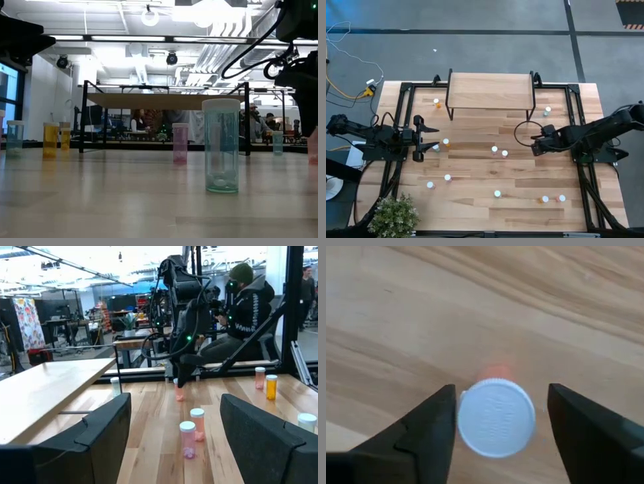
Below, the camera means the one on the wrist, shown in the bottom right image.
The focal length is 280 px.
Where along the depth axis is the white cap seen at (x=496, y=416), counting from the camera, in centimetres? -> The white cap seen at (x=496, y=416) sits about 8.9 cm away.
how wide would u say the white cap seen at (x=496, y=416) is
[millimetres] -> Just about 26 mm.
